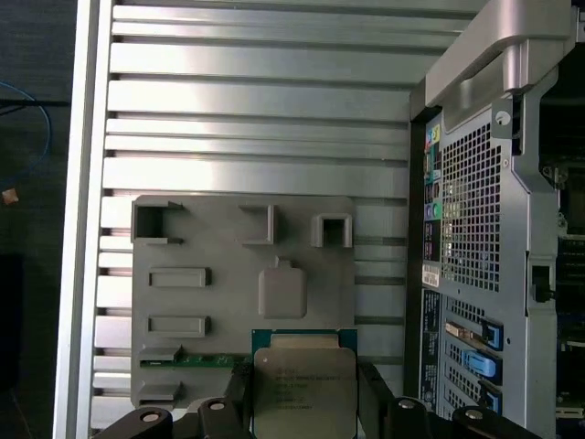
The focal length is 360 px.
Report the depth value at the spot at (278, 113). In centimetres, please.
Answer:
36.7 centimetres
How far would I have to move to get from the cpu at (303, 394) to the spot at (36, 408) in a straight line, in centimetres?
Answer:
143.7 centimetres
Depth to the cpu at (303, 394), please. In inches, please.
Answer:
5.6 inches
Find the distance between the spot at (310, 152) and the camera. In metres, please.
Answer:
0.366 metres
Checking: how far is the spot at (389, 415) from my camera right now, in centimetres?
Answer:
10.1 centimetres
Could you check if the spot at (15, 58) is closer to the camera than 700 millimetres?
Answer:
no
